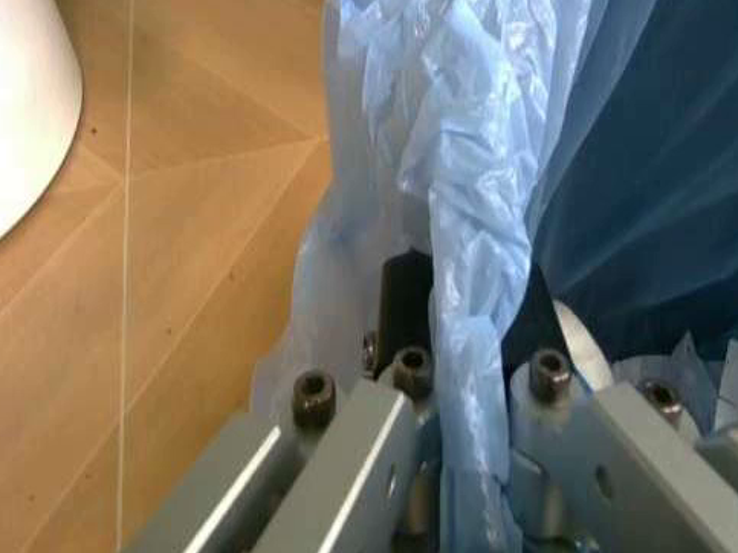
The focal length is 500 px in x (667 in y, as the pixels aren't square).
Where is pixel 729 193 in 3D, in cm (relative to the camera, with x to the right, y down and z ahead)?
(14.9, -2.6, 18.9)

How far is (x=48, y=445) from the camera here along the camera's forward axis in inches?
16.56

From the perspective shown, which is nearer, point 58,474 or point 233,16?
point 58,474

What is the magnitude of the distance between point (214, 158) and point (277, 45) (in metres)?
0.150

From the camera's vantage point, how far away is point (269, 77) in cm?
59.1

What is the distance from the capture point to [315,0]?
0.652 meters

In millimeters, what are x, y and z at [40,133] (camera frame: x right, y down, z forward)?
(-312, -103, 490)

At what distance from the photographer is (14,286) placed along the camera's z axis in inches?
18.77

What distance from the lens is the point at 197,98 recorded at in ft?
1.886

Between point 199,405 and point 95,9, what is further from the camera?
point 95,9

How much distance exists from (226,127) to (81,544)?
326mm

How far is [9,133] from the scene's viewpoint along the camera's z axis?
0.457m

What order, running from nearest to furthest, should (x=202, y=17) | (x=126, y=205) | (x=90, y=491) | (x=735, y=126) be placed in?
1. (x=735, y=126)
2. (x=90, y=491)
3. (x=126, y=205)
4. (x=202, y=17)

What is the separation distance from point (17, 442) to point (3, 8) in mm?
271

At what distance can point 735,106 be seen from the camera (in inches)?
6.75

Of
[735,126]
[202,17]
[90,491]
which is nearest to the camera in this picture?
[735,126]

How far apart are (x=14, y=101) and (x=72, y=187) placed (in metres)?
0.084

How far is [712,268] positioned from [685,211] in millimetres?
27

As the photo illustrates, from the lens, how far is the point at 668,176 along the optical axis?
0.643 ft

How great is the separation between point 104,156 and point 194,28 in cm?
17.3

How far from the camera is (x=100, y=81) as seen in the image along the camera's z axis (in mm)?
582

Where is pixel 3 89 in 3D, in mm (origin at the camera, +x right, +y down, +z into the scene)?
(-313, -121, 442)
